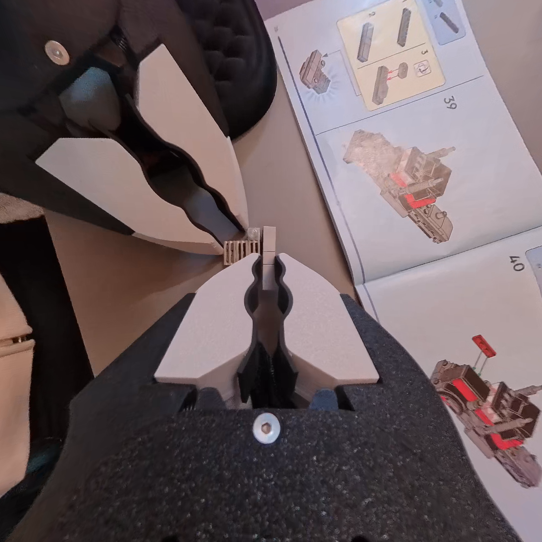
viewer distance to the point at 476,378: 14.3 cm
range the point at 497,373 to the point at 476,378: 1.3 cm
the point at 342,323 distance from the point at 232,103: 14.8 cm
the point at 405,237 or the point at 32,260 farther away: The point at 32,260
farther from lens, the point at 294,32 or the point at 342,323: The point at 294,32
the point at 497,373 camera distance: 14.2 cm
